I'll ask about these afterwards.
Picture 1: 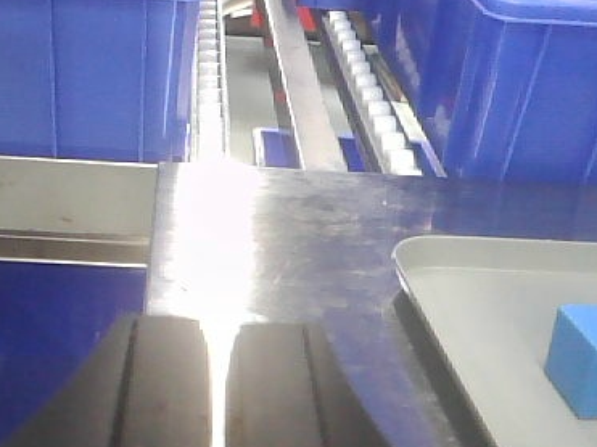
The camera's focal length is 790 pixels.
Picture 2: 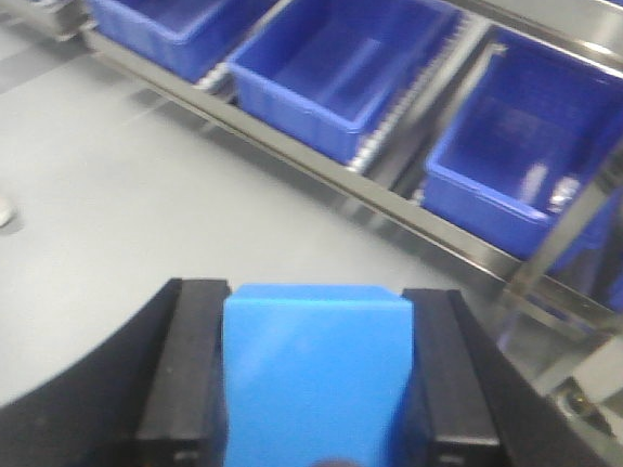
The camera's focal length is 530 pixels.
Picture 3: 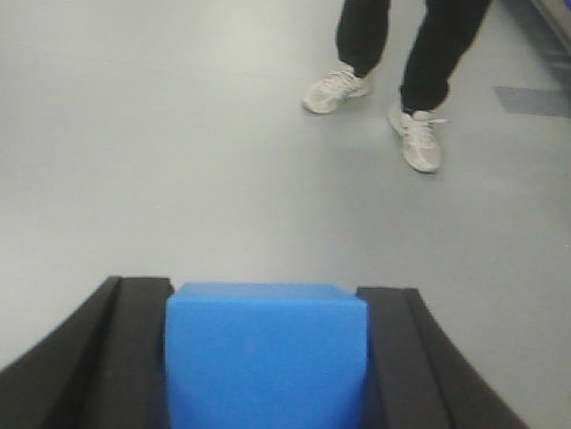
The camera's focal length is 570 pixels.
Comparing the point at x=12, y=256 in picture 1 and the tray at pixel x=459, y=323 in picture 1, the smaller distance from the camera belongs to the tray at pixel x=459, y=323 in picture 1.
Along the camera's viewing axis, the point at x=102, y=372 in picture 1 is 10.1 centimetres out.
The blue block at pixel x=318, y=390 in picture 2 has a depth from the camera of 10.2 centimetres.
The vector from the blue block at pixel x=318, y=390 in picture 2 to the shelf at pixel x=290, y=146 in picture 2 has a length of 117.3 centimetres.
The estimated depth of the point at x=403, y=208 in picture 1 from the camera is 54.9 centimetres.
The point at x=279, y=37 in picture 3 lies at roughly 206.2 centimetres from the camera.
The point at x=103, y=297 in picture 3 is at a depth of 10.6 centimetres.
